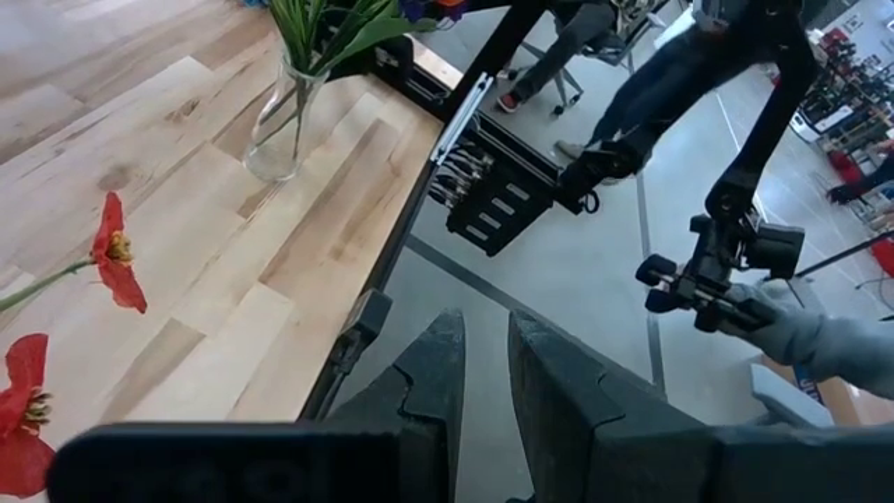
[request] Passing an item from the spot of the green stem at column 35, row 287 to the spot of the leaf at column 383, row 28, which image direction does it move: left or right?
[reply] Right.
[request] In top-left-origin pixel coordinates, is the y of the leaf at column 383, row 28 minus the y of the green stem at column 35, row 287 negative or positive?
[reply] Negative.
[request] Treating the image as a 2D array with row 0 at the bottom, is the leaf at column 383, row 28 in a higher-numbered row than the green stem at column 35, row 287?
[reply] Yes.
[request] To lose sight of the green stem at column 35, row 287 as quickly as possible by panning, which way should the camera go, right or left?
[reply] Right.
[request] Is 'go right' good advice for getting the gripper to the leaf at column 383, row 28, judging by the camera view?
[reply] No.
